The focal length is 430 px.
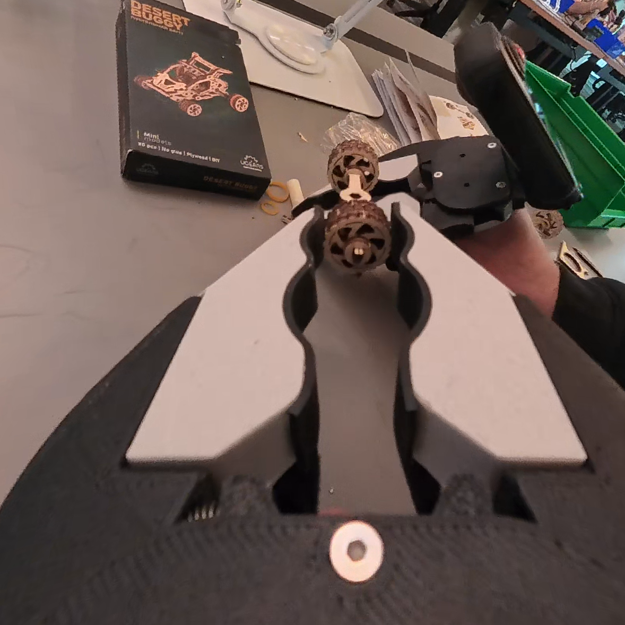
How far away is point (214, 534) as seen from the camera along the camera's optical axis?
5.6 centimetres

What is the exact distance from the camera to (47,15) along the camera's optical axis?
311mm

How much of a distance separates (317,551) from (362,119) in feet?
1.42

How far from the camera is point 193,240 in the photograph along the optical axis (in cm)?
27.4

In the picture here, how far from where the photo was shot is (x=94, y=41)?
0.32 m

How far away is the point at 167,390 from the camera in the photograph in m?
0.08

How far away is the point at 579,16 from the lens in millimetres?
2518

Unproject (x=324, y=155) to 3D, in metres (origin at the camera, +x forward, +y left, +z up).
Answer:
(0.388, -0.014, 0.151)

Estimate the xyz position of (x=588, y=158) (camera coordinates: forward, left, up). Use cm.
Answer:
(53.9, -39.3, 21.9)

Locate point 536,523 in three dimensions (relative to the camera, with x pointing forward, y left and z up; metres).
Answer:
(0.056, -0.030, -0.027)

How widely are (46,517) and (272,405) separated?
0.03m

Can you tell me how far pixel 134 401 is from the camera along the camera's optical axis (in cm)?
7.7

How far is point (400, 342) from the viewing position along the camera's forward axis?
315 millimetres

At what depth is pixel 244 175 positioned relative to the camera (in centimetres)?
29.3
